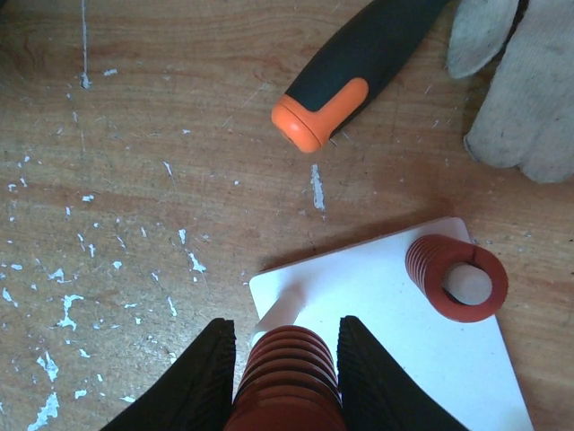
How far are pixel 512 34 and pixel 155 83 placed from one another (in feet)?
0.655

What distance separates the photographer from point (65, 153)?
0.779 ft

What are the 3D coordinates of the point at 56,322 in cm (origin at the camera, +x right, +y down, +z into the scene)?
(-16.0, 7.6, 24.1)

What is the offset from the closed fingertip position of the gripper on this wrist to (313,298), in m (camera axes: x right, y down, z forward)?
(0.015, 0.014, 0.097)

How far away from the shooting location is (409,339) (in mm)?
183

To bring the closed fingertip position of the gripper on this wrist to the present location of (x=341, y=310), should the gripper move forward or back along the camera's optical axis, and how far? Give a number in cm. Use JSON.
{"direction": "forward", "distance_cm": 9.4}

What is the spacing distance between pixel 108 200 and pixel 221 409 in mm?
191

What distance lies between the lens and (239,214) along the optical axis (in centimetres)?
21.5

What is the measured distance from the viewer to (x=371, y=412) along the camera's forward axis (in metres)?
0.062

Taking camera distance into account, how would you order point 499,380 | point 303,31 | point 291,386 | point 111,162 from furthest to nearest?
point 111,162 > point 303,31 > point 499,380 > point 291,386

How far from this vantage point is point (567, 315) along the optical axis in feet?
0.600

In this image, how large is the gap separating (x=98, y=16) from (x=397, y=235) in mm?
238

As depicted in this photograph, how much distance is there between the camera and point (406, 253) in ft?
0.594

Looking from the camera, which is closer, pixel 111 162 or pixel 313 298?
pixel 313 298

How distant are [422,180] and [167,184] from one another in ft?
0.511

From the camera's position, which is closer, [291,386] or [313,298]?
[291,386]

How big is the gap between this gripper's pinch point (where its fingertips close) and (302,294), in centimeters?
9.9

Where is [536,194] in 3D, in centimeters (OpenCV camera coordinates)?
(13.5, -1.0, 18.4)

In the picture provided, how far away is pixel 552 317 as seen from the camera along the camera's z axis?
18.4cm

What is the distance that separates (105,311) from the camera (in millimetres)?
234

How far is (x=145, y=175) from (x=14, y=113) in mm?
113

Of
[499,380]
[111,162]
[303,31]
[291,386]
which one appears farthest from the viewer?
[111,162]

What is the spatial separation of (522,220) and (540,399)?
0.097m

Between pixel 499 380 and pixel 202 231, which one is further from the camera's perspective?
pixel 202 231

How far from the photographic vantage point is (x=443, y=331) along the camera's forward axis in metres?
0.180

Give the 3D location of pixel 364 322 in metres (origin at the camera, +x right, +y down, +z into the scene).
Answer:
(0.043, 0.059, 0.188)

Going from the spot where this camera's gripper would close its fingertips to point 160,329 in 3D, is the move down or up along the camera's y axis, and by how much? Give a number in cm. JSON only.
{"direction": "down", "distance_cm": 4.2}
